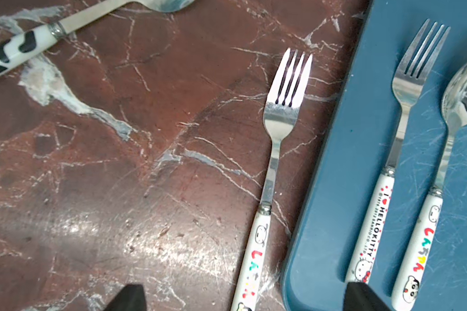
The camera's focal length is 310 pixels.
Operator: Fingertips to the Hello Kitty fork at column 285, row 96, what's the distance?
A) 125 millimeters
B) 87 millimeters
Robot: A)
